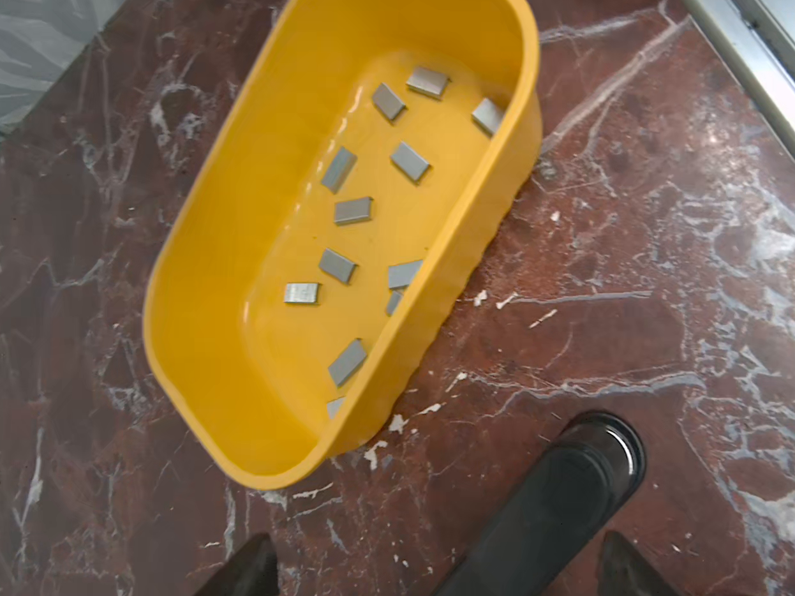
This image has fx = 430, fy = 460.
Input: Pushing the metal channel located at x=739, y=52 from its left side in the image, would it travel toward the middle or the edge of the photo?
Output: the edge
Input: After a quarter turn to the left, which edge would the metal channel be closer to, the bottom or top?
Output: top
